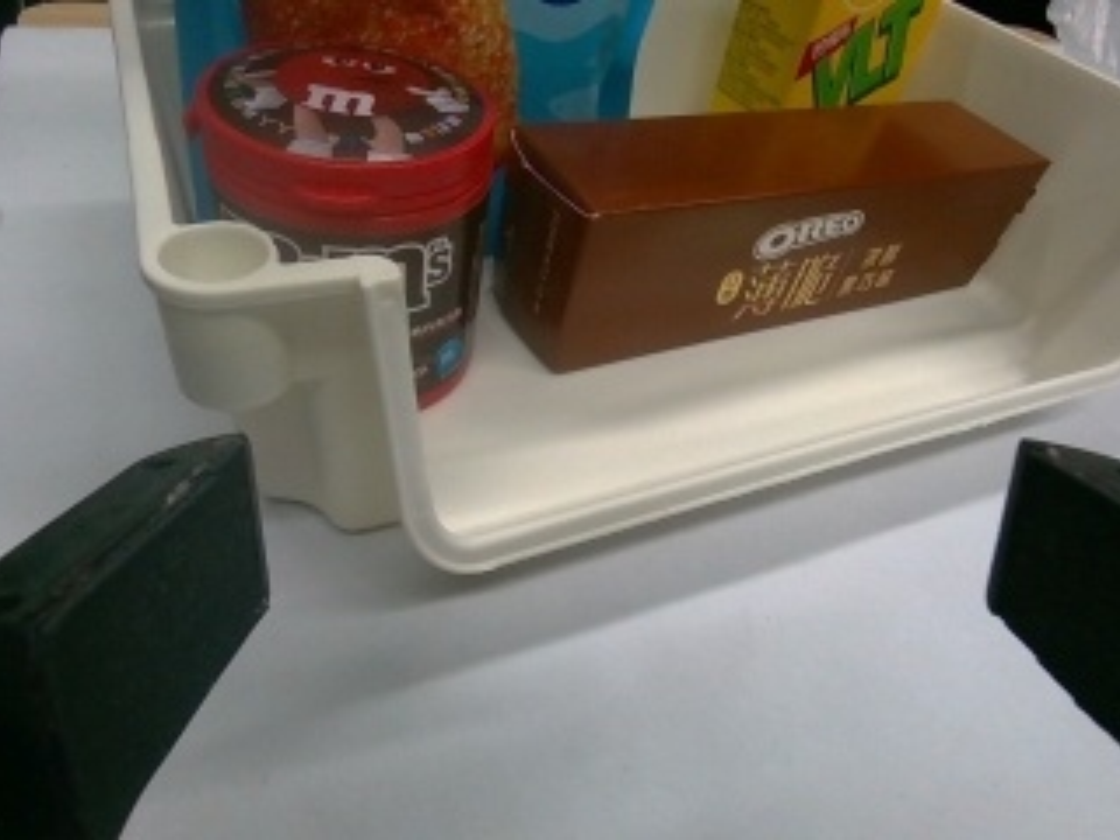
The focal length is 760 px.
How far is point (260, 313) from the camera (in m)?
0.11
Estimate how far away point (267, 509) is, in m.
0.17
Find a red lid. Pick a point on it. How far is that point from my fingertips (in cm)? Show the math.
Where the fingertips would meet: at (624, 465), depth ≈ 11.2 cm
Red lid: at (341, 166), depth ≈ 14.8 cm
Ahead = object depth - fingertip depth = 14.8 - 11.2 = 3.6 cm
Right of the fingertips ≈ -5.2 cm
Down from the fingertips ≈ -5.6 cm
Total distance = √(ahead² + right² + down²) = √(3.6² + (-5.2)² + (-5.6)²) = 8.4 cm
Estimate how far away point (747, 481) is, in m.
0.17
